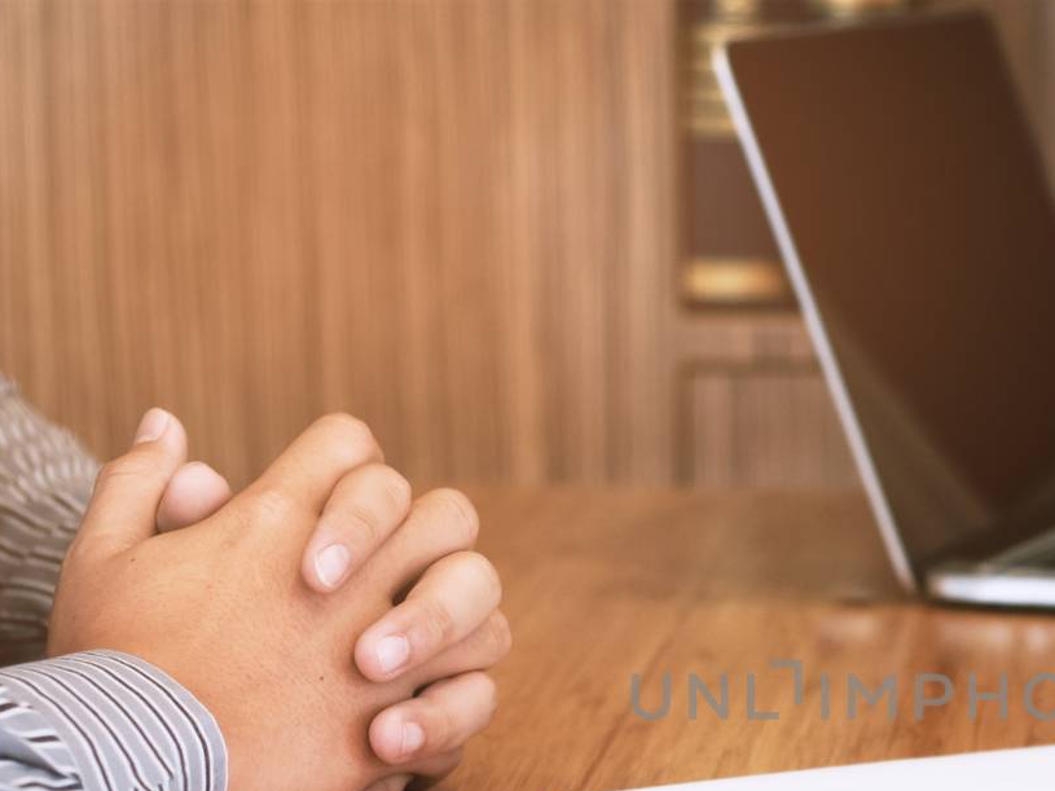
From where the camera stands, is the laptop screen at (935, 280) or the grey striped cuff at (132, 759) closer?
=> the grey striped cuff
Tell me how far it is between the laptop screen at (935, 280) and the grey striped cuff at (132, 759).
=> ~51.8 cm
